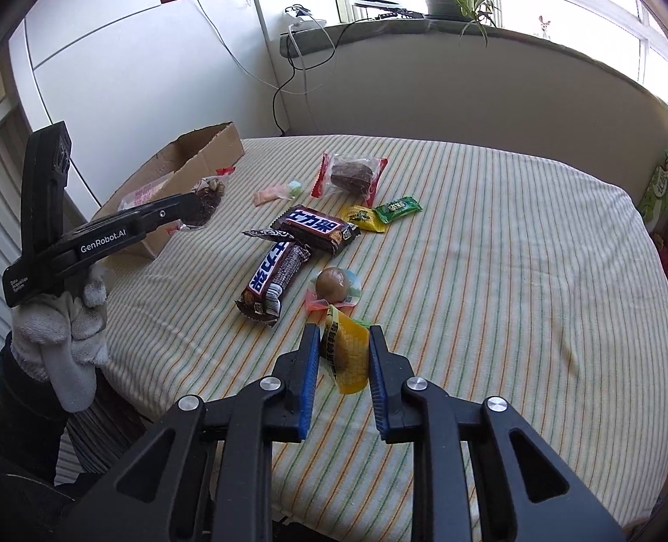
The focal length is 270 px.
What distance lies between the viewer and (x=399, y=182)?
0.280 m

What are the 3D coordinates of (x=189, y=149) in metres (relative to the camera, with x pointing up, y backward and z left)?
(0.240, -0.436, 0.291)

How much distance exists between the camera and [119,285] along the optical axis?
262 millimetres

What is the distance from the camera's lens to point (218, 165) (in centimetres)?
35.5

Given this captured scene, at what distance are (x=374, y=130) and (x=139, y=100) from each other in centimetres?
58.7

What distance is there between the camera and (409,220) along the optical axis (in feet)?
0.787

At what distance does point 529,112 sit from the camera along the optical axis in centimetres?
41.9

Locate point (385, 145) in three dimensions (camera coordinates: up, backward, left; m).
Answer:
(0.174, -0.336, -0.070)

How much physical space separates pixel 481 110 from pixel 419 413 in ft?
2.228

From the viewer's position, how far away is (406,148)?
1.060 feet

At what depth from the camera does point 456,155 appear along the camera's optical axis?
0.960 feet

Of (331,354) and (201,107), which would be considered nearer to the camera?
(331,354)

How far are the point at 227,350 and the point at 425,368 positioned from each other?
0.143 metres

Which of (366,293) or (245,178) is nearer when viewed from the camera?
(366,293)

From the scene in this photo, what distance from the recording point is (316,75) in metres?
0.578

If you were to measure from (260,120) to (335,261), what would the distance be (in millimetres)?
652

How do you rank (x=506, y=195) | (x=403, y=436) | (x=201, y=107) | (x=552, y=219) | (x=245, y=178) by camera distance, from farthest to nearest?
(x=201, y=107)
(x=245, y=178)
(x=506, y=195)
(x=552, y=219)
(x=403, y=436)

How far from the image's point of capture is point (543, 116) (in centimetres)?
40.7

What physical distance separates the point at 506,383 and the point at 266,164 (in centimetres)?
38.7

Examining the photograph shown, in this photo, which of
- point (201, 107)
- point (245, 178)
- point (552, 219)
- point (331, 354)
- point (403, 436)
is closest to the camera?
point (403, 436)

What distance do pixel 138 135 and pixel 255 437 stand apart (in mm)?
578

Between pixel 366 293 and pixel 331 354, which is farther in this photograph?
pixel 366 293

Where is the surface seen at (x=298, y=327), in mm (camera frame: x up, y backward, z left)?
(-41, -190, 26)
